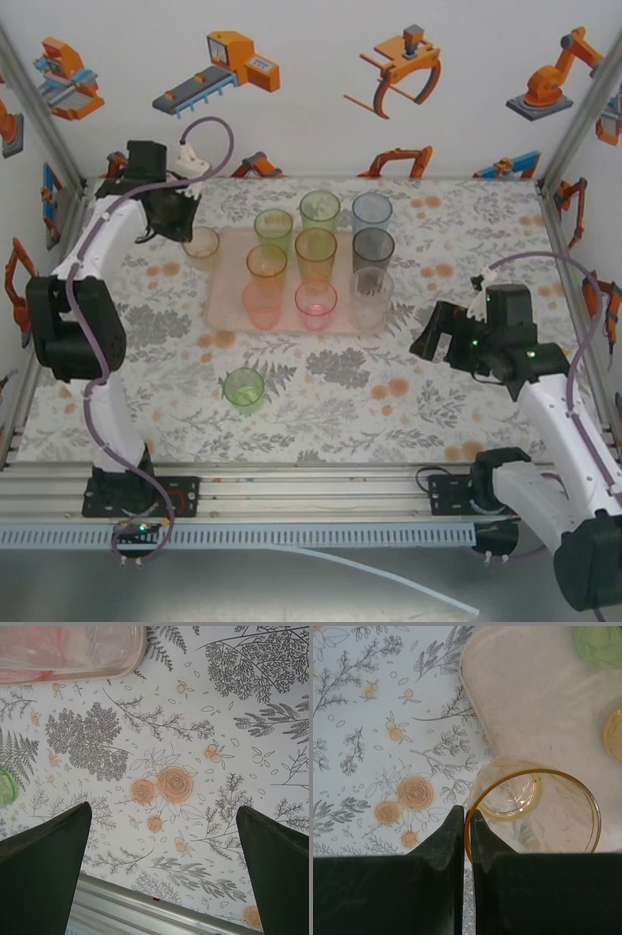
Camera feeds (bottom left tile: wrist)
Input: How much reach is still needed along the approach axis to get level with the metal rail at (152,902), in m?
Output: 0.006
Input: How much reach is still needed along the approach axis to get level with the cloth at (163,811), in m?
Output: 0.070
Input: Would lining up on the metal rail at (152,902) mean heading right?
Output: No
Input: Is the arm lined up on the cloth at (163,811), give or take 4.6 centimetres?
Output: No
